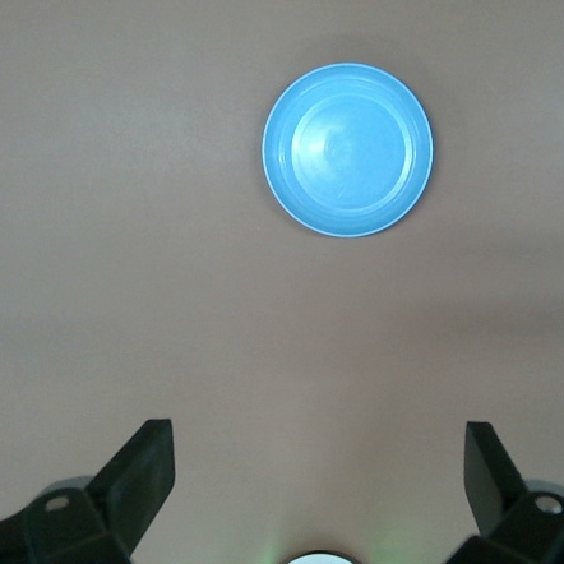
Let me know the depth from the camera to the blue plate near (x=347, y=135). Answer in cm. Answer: Depth: 59.6 centimetres.
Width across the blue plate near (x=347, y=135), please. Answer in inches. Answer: Just about 7.8 inches.
